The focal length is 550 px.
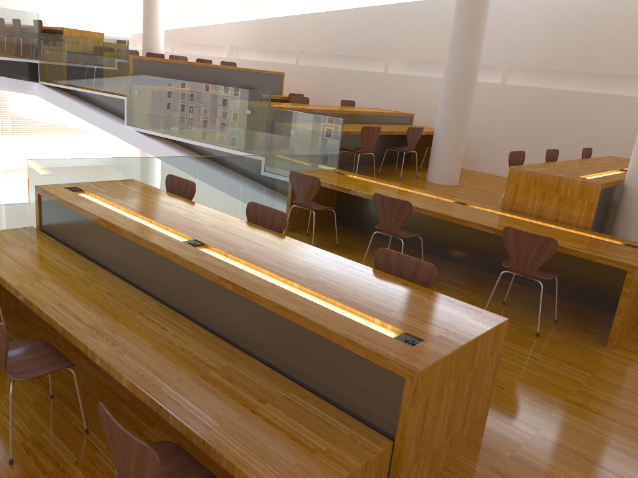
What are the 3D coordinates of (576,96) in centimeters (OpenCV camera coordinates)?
(363, -201, 778)

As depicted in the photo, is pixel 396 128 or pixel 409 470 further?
pixel 396 128

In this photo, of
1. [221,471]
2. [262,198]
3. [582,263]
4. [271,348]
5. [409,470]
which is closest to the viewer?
[409,470]

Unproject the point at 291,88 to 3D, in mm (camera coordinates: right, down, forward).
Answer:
(-571, -3098, 11377)

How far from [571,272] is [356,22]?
710cm

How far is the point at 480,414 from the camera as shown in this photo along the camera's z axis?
8.28ft

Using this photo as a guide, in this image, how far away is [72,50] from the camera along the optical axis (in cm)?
888

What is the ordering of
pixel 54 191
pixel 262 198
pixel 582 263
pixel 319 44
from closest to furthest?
1. pixel 54 191
2. pixel 582 263
3. pixel 262 198
4. pixel 319 44

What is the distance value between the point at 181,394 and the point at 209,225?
140cm

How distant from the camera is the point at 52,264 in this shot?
131 inches

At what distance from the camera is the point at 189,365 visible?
2398 millimetres

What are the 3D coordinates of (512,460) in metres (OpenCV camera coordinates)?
(0.87, 0.99, 2.47)

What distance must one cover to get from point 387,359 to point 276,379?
0.59m

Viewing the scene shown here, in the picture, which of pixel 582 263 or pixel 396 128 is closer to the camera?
pixel 582 263

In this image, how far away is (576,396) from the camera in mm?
3077

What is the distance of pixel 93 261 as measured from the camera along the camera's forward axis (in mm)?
3482

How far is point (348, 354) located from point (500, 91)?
740 cm

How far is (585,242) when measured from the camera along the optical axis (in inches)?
159

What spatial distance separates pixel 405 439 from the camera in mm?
2001

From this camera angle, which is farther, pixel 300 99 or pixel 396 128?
pixel 300 99

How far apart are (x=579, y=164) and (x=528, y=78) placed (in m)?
3.20

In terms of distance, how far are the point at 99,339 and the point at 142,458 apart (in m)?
0.92

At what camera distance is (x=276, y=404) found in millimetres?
2185
